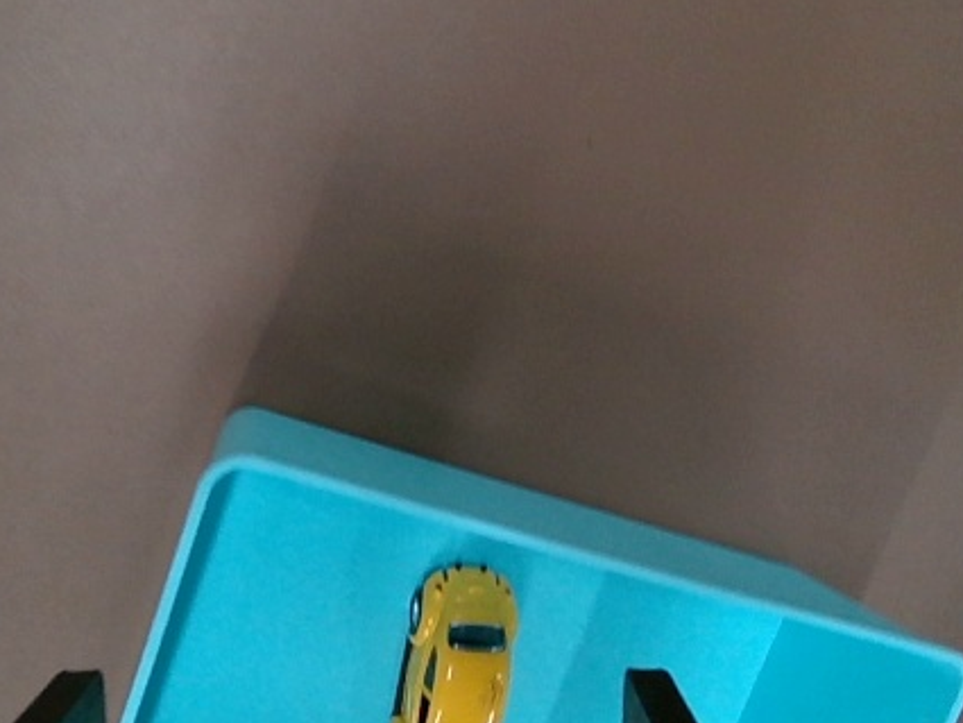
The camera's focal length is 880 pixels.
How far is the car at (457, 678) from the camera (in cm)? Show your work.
Real size ~ 4.7 cm
Endpoints: (402, 668), (509, 689)
Size in pixels = sqrt((509 - 402)**2 + (689 - 668)**2) = 109 px
Distance = focal length * real size / size in pixels = 880 * 4.7 / 109 = 37.9 cm
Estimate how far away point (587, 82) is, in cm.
36.9
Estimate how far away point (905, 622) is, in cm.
46.3
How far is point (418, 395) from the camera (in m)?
0.378
